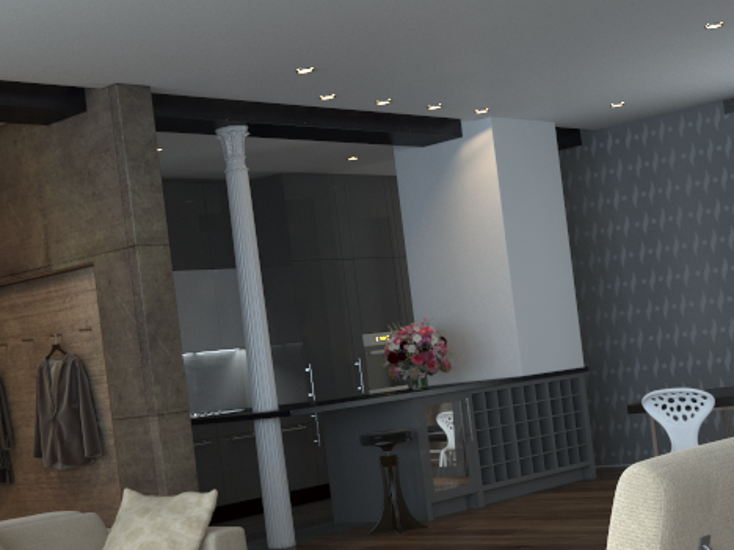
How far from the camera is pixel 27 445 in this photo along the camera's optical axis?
9052 mm

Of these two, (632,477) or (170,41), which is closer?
(632,477)

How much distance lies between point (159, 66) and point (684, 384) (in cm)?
615

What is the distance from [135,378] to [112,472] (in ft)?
2.40

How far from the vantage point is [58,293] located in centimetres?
878

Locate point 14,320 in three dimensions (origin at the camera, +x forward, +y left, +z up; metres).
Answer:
(9.09, 2.34, -0.30)

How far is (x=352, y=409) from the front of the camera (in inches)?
410

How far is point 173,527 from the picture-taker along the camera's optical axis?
5.33 metres

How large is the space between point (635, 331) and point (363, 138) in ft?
10.9

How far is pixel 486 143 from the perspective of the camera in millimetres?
11234

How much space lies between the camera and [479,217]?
11.3 meters

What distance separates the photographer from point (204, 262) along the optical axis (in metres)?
12.3

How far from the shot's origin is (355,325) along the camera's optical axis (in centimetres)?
1312

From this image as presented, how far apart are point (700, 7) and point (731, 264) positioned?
3956mm

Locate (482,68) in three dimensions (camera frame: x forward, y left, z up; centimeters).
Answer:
(928, -74, 134)

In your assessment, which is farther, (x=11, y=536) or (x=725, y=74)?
(x=725, y=74)

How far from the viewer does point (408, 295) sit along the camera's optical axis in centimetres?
1380

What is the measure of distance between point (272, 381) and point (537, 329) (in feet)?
9.00

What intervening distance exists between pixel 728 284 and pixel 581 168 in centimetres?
173

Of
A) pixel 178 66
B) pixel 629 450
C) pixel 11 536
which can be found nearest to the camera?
pixel 11 536

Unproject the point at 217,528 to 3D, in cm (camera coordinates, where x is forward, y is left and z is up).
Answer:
(545, 59, -101)

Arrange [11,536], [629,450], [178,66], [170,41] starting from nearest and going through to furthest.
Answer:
[11,536] < [170,41] < [178,66] < [629,450]
